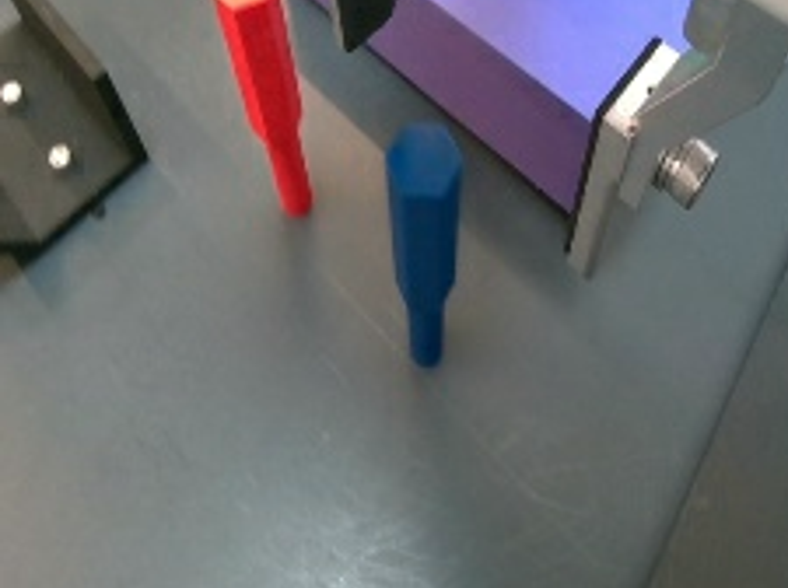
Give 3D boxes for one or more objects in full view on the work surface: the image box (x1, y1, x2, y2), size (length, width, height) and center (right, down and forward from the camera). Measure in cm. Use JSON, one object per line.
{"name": "blue hexagonal peg", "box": [385, 122, 462, 368], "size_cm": [2.1, 2.0, 10.0], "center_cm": [1.1, -1.1, 20.0]}

